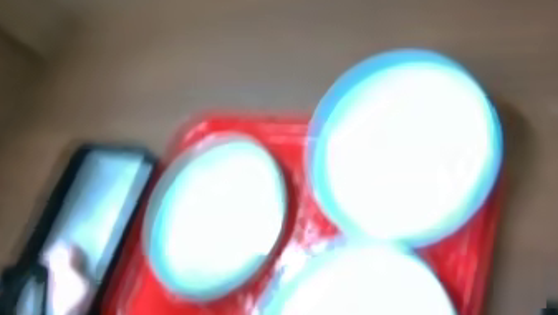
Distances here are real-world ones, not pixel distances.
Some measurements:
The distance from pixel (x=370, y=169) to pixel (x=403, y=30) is 187 mm.
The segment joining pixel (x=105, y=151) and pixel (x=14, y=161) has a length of 259 mm.
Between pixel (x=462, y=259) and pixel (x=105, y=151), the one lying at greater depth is pixel (x=105, y=151).
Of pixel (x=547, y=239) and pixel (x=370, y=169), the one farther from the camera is pixel (x=370, y=169).
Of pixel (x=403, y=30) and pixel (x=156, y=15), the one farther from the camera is pixel (x=156, y=15).
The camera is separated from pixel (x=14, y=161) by 940 mm.
